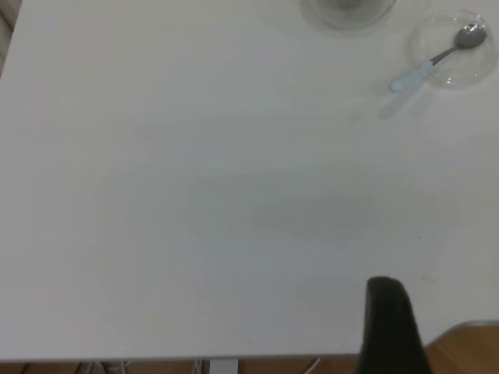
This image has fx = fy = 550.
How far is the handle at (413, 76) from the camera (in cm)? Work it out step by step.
True size ≈ 5.0 cm
Endpoints: (390, 89), (433, 66)
Apparent size = √((433 - 390)² + (89 - 66)²) = 49 px
Depth = focal length · true size / apparent size = 550 · 5.0 / 49 = 56.1 cm
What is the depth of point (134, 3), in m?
0.610
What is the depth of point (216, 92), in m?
0.557
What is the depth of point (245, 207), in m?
0.501
